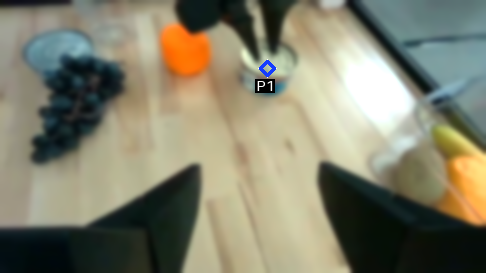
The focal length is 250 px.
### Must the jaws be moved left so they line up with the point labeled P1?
No.

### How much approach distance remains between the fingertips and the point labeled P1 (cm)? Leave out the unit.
26.7

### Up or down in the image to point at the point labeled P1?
up

